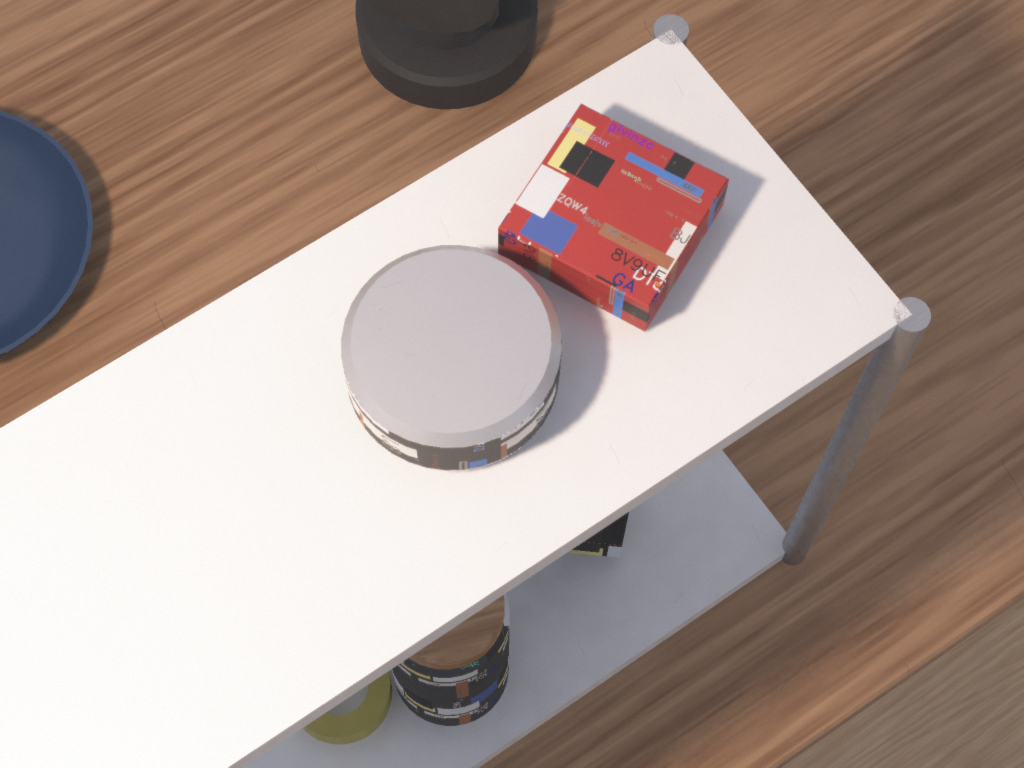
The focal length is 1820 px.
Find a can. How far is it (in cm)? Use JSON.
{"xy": [451, 357], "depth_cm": 69.4}
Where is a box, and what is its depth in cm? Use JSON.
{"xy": [612, 216], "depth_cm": 73.0}
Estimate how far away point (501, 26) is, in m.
1.136
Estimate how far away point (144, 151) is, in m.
1.141
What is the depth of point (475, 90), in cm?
113.4
